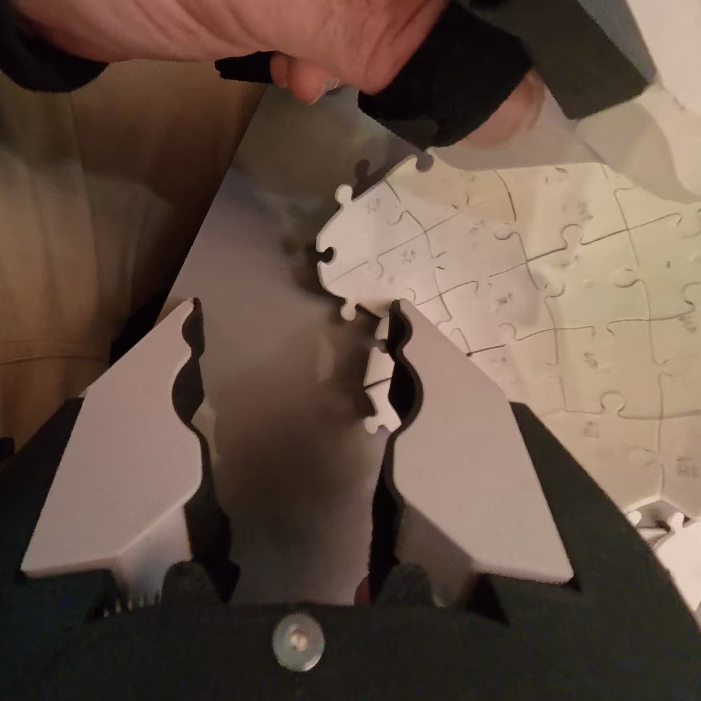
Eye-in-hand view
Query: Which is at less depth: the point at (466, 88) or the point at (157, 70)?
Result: The point at (466, 88)
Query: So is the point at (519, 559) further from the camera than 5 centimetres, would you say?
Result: Yep
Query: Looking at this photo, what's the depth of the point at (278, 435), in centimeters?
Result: About 14.8 centimetres
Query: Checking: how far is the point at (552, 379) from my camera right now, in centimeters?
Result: About 15.3 centimetres
